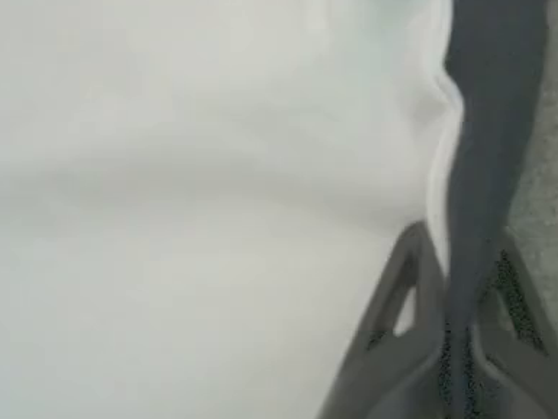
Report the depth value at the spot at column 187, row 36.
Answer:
5.8 inches
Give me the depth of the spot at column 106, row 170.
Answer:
6.0 inches
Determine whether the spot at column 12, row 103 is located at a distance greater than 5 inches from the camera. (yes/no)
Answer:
yes
